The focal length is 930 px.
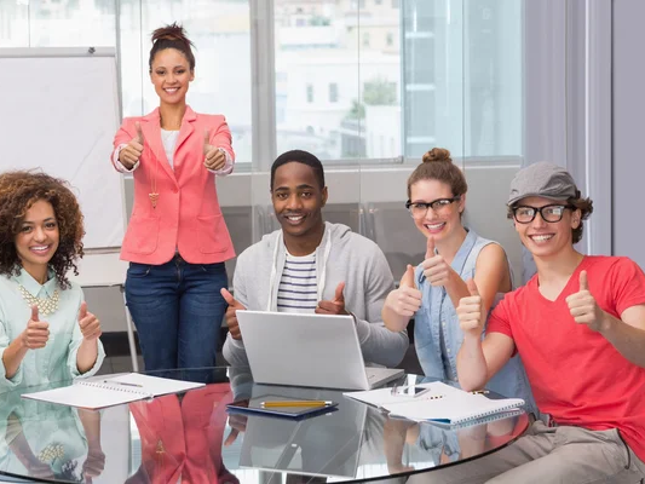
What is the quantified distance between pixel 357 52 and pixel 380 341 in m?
3.23

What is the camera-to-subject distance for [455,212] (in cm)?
264

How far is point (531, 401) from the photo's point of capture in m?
2.43

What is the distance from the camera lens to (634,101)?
3905 mm

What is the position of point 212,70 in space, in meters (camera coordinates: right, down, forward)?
(-0.67, -1.03, 5.63)

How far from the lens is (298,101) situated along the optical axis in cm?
538

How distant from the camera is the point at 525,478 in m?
1.92

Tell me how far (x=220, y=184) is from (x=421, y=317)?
320cm

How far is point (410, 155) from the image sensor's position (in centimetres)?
510

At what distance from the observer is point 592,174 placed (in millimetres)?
4199

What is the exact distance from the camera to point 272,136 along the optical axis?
5181mm

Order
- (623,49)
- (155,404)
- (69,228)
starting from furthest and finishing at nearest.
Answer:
(623,49)
(69,228)
(155,404)

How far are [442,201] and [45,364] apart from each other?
1.16m

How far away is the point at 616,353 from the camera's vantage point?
7.11 ft

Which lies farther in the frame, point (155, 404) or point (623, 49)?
point (623, 49)

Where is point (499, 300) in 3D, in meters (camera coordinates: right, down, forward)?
(0.49, 0.16, 2.60)

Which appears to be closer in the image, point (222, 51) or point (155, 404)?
point (155, 404)

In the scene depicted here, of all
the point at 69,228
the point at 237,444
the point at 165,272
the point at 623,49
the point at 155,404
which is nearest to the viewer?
the point at 237,444

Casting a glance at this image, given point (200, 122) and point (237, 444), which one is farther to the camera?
point (200, 122)

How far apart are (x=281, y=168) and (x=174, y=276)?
2.21 feet

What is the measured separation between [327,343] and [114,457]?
64 centimetres

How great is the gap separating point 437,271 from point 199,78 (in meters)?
3.56

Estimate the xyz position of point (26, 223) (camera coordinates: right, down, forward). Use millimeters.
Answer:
(-788, -50, 2473)
